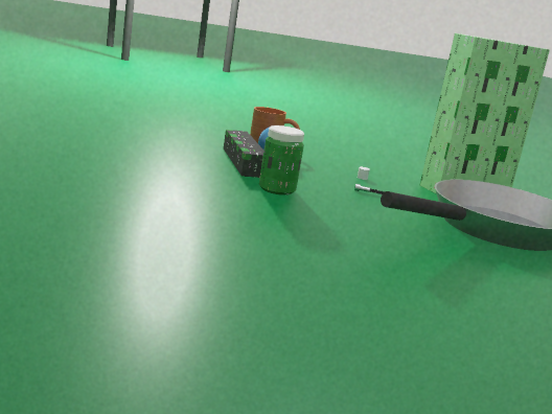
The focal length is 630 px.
The camera is separated from the pan located at x=498, y=207 by 44.2 inches.
From the lens, the jar located at x=281, y=160 is about 39.1 inches away.
From the viewpoint of this photo, the spot at x=460, y=127 is 44.9 inches away.
